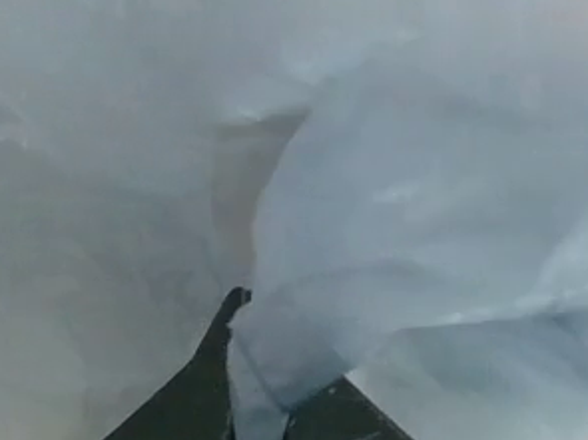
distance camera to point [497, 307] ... 6.4 in
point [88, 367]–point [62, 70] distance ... 2.1 in
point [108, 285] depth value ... 5.9 in
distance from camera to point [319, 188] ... 5.8 in
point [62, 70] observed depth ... 5.4 in
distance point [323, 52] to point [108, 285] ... 2.2 in
